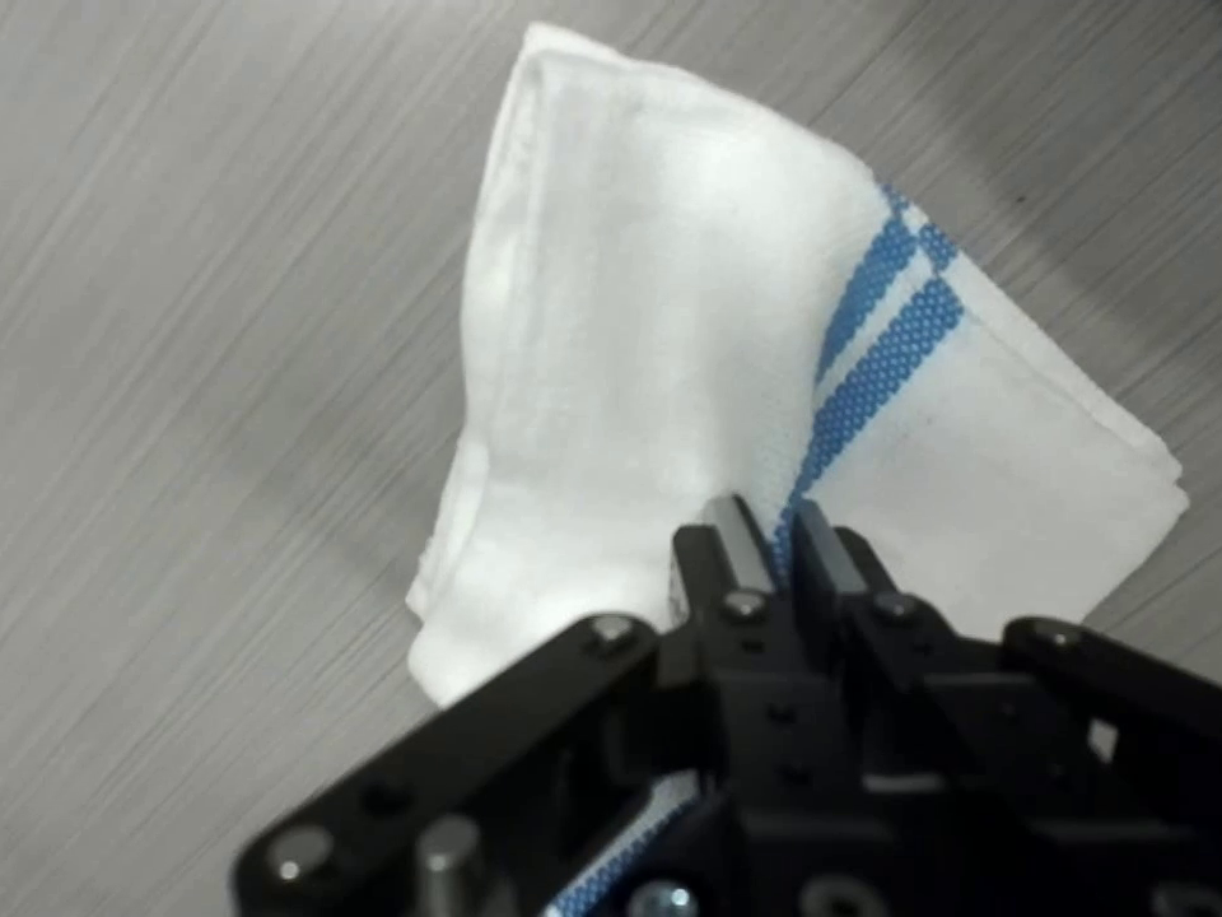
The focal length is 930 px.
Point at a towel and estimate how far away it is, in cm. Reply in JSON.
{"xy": [744, 335], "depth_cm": 15.9}
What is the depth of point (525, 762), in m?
0.10
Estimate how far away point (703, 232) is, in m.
0.16
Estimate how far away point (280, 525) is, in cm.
22.4
